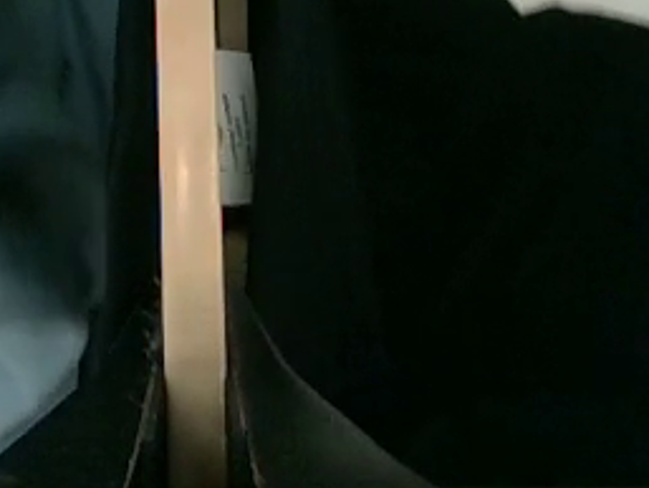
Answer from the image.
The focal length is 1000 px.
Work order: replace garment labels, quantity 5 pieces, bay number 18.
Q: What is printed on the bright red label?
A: The label is white, not red, and its small print is too blurry to read.
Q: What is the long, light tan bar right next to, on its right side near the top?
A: A white label with dark print
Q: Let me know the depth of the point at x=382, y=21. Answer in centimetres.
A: Around 43.9 centimetres
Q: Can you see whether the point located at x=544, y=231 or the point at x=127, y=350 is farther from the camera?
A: The point located at x=544, y=231
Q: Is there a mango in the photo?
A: No, there is no mango in view.
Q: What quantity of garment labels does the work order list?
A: The work order lists 5 pieces.
